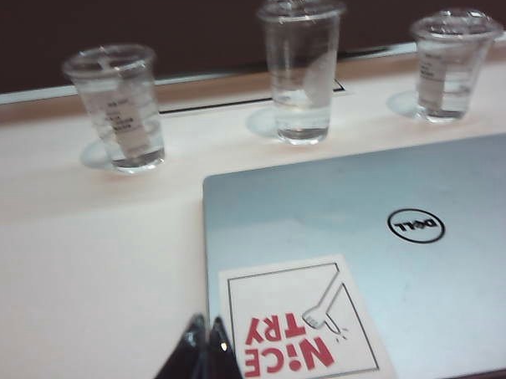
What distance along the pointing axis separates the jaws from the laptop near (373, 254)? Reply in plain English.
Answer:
Counting only the direction the gripper points, the laptop near (373, 254) is ahead of the jaw tips by 15 cm.
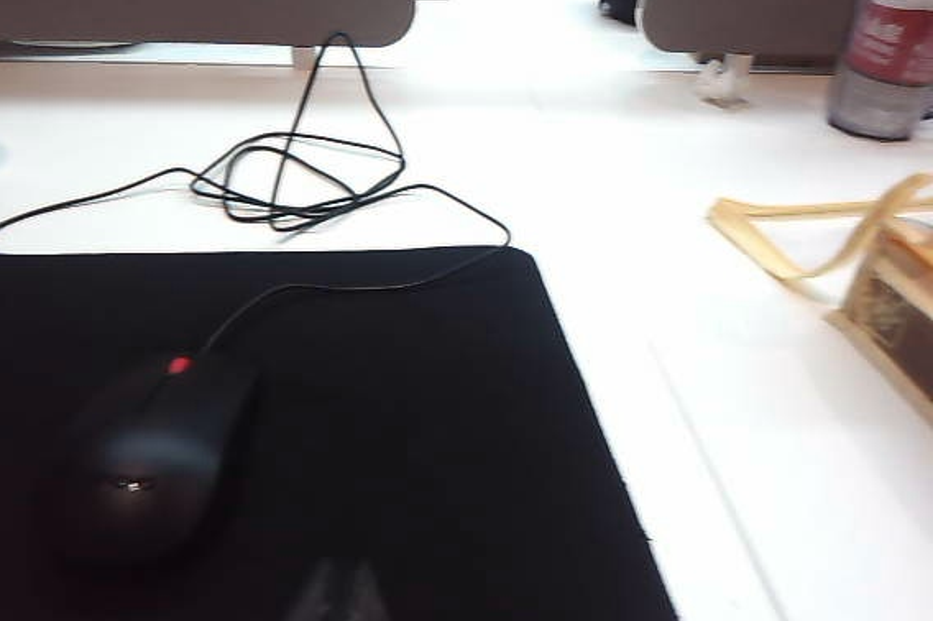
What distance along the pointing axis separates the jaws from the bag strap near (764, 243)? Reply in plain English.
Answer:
Counting only the direction the gripper points, the bag strap near (764, 243) is ahead of the jaw tips by 33 cm.
